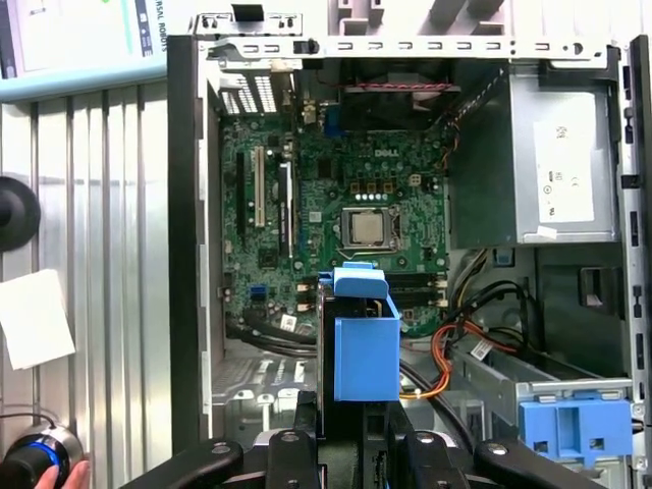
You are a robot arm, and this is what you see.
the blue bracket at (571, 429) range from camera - 0.296 m
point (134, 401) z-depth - 0.445 m
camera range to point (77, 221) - 0.449 m
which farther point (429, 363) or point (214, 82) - point (429, 363)
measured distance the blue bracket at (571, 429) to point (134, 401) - 0.424 m
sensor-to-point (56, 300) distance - 0.442 m
